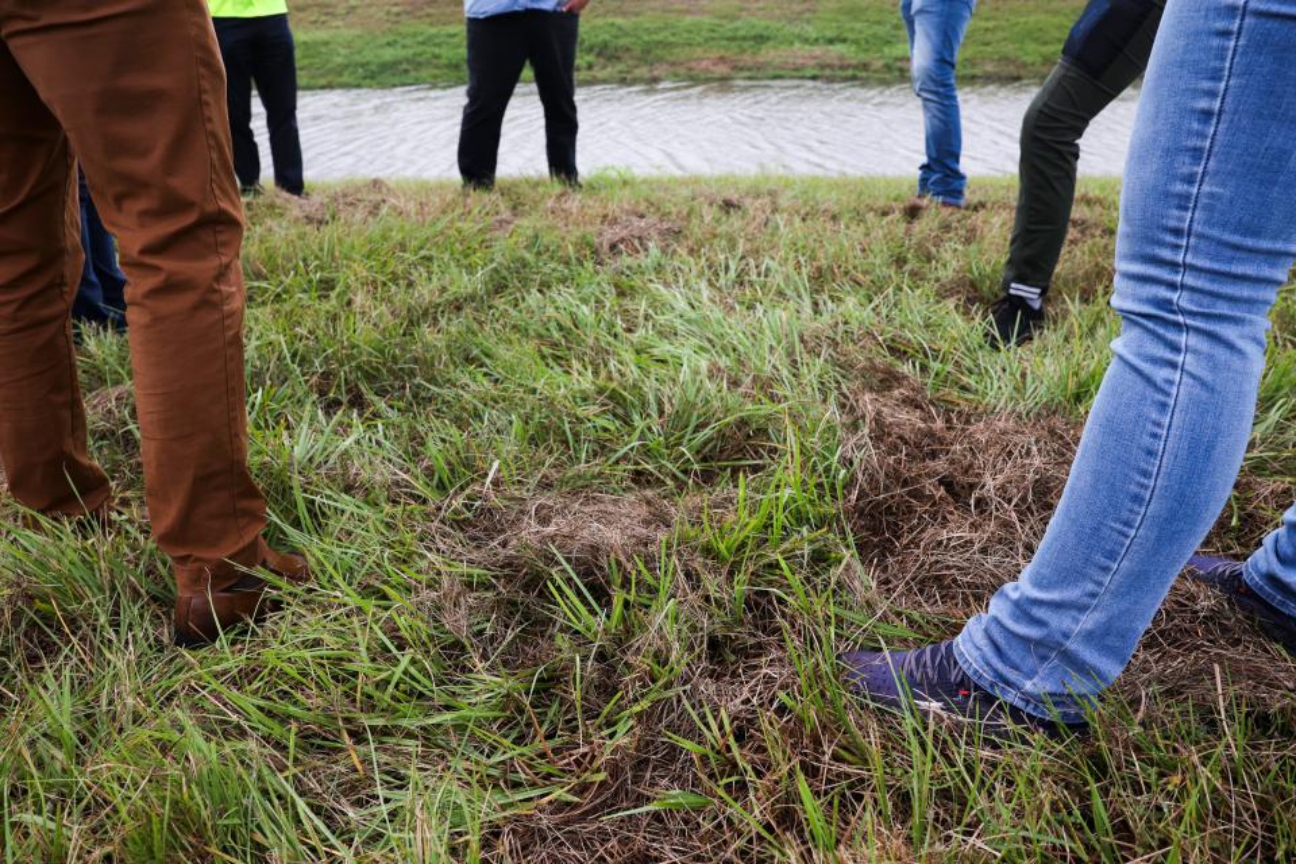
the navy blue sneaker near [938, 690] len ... 28 centimeters
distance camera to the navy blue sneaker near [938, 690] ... 123 centimeters
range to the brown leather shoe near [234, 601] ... 138 centimeters
